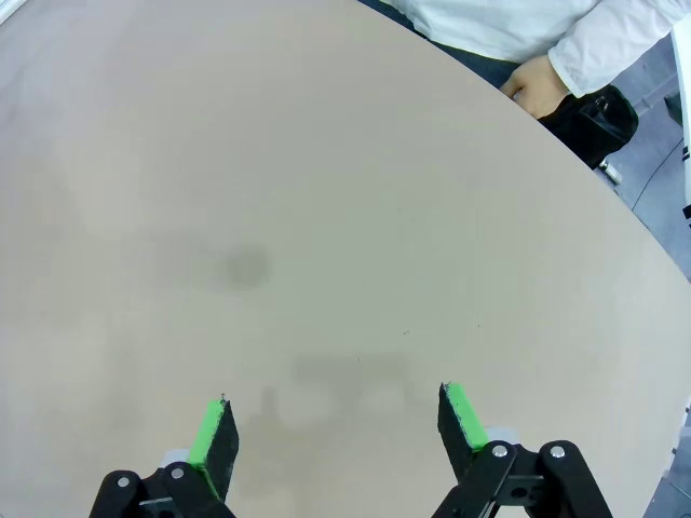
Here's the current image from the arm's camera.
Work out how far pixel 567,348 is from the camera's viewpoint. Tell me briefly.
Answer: 9.7 inches.
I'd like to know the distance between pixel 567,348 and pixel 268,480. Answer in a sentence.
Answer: I'd say 9.0 inches.
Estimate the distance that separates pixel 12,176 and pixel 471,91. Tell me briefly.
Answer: Just about 16.9 inches.
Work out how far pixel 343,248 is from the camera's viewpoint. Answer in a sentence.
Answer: It's roughly 10.3 inches from the lens.
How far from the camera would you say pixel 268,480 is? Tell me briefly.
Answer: Estimated at 9.3 inches.
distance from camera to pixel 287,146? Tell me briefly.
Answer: Depth: 10.8 inches.
